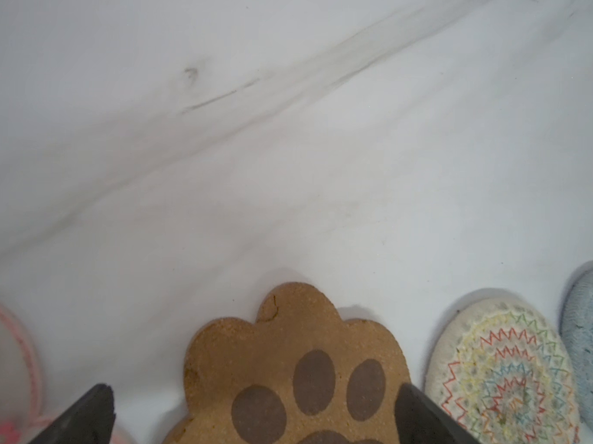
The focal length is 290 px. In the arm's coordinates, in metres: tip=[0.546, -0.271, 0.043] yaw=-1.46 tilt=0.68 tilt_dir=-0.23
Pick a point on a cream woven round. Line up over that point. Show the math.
Cream woven round: at (505, 389)
Where the gripper would land: (235, 380)
Gap right in the image ≈ 0.145 m
Gap up in the image ≈ -0.015 m
Image right, in the arm's axes = (cos(yaw), sin(yaw)) = (cos(-1.46), sin(-1.46)) = (0.111, -0.994)
Image up, in the arm's axes = (-sin(yaw), cos(yaw)) = (0.994, 0.111)
Move = gap right · image right + gap up · image up = 0.145 · (0.111, -0.994) + (-0.015) · (0.994, 0.111) = (0.001, -0.146) m
Goal = tip + move = (0.546, -0.271) + (0.001, -0.146) = (0.547, -0.417) m
Length of the move = √(0.001² + (-0.146)²) = 0.146 m
Lined up before the move (within 0.02 m)? 0.146 ≥ 0.02, so no
